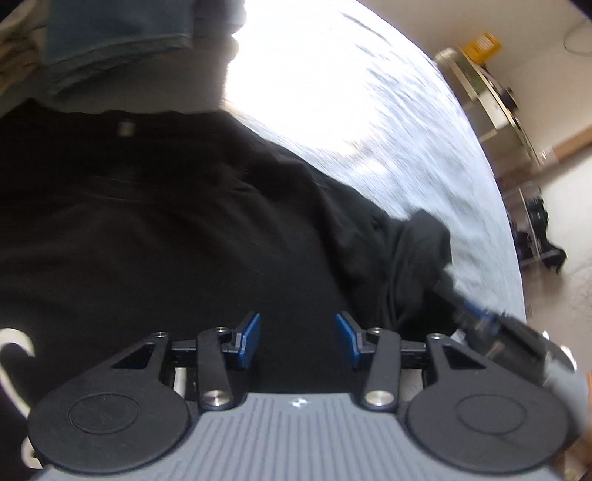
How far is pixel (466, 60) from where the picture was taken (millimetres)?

1119 millimetres.

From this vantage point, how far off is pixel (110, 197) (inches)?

5.3 inches.

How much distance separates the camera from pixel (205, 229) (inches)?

6.4 inches.

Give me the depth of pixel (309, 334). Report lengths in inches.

7.1 inches.

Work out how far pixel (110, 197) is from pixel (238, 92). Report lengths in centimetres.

15.1 centimetres.

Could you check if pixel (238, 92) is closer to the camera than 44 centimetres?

Yes.

